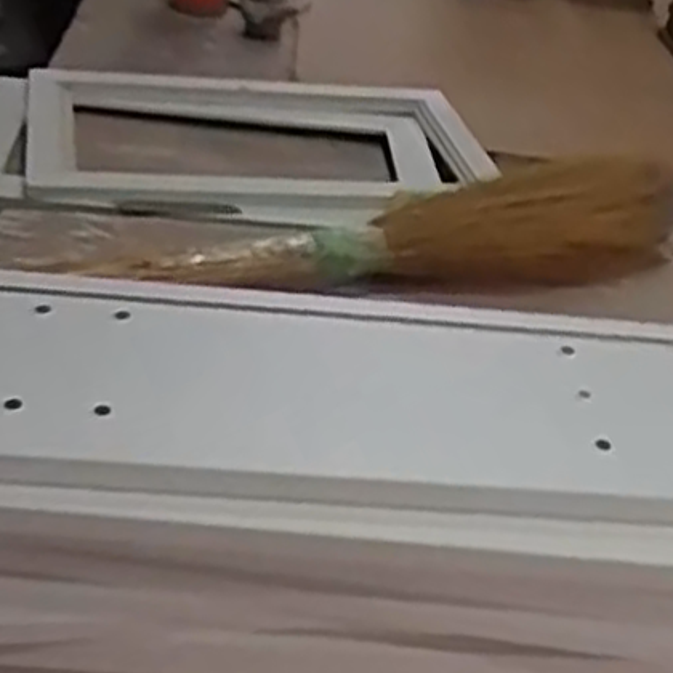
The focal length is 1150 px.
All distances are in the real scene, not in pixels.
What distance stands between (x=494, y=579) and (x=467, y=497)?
38mm

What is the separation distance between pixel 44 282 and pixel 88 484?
11.5 cm

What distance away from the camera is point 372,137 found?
1102mm

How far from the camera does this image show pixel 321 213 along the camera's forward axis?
0.958 meters

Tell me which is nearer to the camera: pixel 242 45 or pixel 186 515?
pixel 186 515

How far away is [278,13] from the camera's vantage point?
4.376 feet

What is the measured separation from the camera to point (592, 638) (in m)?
0.458

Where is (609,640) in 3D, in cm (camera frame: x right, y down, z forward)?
(10.9, 12.1, 45.9)

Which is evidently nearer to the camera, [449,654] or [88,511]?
[88,511]

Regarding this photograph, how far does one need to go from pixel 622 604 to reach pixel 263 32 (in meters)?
1.016

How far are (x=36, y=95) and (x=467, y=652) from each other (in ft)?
2.434

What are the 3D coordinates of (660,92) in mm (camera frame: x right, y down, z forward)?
(372, -280, 1311)

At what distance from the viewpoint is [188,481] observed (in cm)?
40.5

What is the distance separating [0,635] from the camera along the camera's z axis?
451 millimetres

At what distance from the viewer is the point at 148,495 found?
0.403 metres

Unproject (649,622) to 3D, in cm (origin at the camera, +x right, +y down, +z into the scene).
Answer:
(12.1, 11.1, 44.6)

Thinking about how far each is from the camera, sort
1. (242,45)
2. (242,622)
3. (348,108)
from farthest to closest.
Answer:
(242,45), (348,108), (242,622)

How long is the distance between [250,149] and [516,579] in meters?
0.708

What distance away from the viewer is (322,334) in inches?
19.24

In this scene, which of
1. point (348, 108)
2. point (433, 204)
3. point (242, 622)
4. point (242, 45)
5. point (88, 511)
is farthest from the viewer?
point (242, 45)

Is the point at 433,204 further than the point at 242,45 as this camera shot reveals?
No

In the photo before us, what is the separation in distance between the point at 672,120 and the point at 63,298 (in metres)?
0.940

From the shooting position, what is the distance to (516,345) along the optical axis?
19.40 inches
